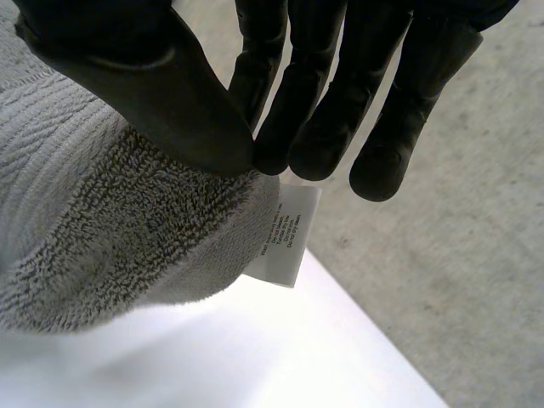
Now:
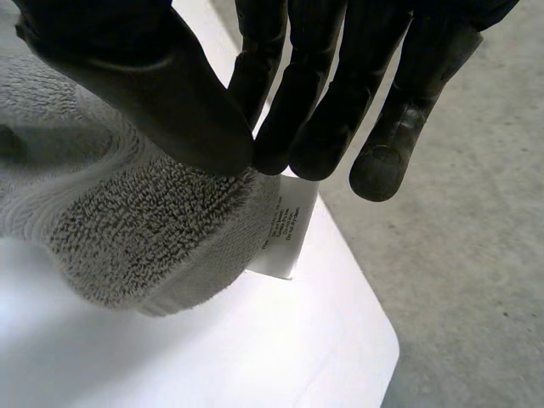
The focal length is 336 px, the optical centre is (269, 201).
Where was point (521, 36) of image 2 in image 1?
[495, 105]
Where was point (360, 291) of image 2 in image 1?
[417, 389]
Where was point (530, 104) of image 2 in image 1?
[528, 161]
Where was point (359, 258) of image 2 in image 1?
[403, 349]
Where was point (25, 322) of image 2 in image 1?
out of view
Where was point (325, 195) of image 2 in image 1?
[349, 287]
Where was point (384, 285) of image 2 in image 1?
[440, 375]
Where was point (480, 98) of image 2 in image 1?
[477, 164]
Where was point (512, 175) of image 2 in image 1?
[537, 231]
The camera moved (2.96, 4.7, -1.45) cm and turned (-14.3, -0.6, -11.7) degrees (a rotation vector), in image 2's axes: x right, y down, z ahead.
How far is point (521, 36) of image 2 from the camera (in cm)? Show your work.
Same point in image 1: (495, 105)
Lens distortion: small
With the camera's turn undone = (495, 105) rotated by (14.3, 0.6, 11.7) degrees = (547, 61)
Disparity in x = 547 − 521 = 26 px
Pixels from centre = 547 − 269 = 278 px
Depth = (focal length × move right − pixels from centre × move ahead) / disparity = (336 × 2.96 − 278 × (-1.45)) / 26 = (994.56 − (-403.1)) / 26 = 1397.66 / 26 = 53.8 cm
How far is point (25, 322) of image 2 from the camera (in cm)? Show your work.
Same point in image 1: out of view, so can't triangulate
Depth by eye ≈ 25.3 cm
